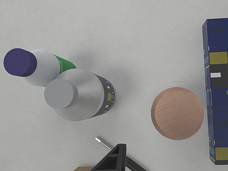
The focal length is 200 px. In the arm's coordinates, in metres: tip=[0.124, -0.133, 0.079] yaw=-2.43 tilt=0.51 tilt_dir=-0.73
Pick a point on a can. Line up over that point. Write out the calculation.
Can: pixel (177, 113)
Going straight down, the gripper lands at: (169, 127)
Offset right in the picture ≈ 0.008 m
Offset up in the picture ≈ 0.014 m
Picture right, in the arm's axes = (cos(yaw), sin(yaw)) = (cos(-2.43), sin(-2.43)) = (-0.757, -0.653)
Picture up, in the arm's axes = (-sin(yaw), cos(yaw)) = (0.653, -0.757)
Move = offset right · picture right + offset up · picture up = 0.008 · (-0.757, -0.653) + 0.014 · (0.653, -0.757) = (0.003, -0.016) m
Goal = tip + move = (0.124, -0.133) + (0.003, -0.016) = (0.127, -0.149) m
Distance to move = √(0.003² + (-0.016)²) = 0.016 m
Lined up before moving (within 0.02 m)? 0.016 < 0.02, so yes
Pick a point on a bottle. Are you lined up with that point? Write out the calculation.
Bottle: pixel (80, 95)
Going straight down, the gripper lands at: (169, 127)
Offset right in the picture ≈ -0.093 m
Offset up in the picture ≈ 0.036 m
Picture right, in the arm's axes = (cos(yaw), sin(yaw)) = (cos(-2.43), sin(-2.43)) = (-0.757, -0.653)
Picture up, in the arm's axes = (-sin(yaw), cos(yaw)) = (0.653, -0.757)
Move = offset right · picture right + offset up · picture up = -0.093 · (-0.757, -0.653) + 0.036 · (0.653, -0.757) = (0.094, 0.033) m
Goal = tip + move = (0.124, -0.133) + (0.094, 0.033) = (0.218, -0.100) m
Distance to move = √(0.094² + 0.033²) = 0.100 m
Lined up (within 0.02 m)? 0.100 ≥ 0.02, so no
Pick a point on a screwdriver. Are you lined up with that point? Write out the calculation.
Screwdriver: pixel (128, 160)
Going straight down, the gripper lands at: (169, 127)
Offset right in the picture ≈ -0.057 m
Offset up in the picture ≈ -0.067 m
Picture right, in the arm's axes = (cos(yaw), sin(yaw)) = (cos(-2.43), sin(-2.43)) = (-0.757, -0.653)
Picture up, in the arm's axes = (-sin(yaw), cos(yaw)) = (0.653, -0.757)
Move = offset right · picture right + offset up · picture up = -0.057 · (-0.757, -0.653) + (-0.067) · (0.653, -0.757) = (-0.001, 0.088) m
Goal = tip + move = (0.124, -0.133) + (-0.001, 0.088) = (0.123, -0.045) m
Distance to move = √((-0.001)² + 0.088²) = 0.088 m
Lined up (within 0.02 m)? 0.088 ≥ 0.02, so no
